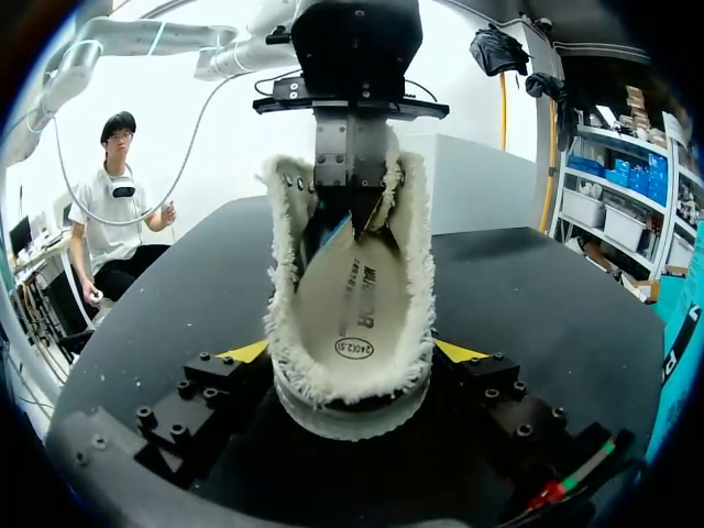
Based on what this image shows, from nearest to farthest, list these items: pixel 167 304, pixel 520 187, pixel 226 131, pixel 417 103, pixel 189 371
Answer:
pixel 189 371
pixel 417 103
pixel 167 304
pixel 520 187
pixel 226 131

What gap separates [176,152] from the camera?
102.9 centimetres

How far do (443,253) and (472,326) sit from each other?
0.127 meters

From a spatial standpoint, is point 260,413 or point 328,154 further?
point 328,154

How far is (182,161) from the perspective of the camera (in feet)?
3.511

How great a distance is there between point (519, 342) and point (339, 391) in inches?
5.27

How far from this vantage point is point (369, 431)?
7.2cm

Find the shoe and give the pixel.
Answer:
(417, 265)

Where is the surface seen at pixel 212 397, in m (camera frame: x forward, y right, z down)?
(0.054, -0.045, 0.043)

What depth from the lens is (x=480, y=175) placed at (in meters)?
0.288

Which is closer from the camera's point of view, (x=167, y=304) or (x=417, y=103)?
(x=417, y=103)

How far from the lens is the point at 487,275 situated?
8.23 inches

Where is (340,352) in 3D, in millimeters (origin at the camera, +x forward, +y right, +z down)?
(88, -5, 37)

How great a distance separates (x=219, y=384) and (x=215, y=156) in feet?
4.963

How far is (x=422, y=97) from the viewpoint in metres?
1.186

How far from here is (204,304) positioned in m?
0.164

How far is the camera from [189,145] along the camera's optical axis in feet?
3.424

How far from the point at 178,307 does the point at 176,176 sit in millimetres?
1508
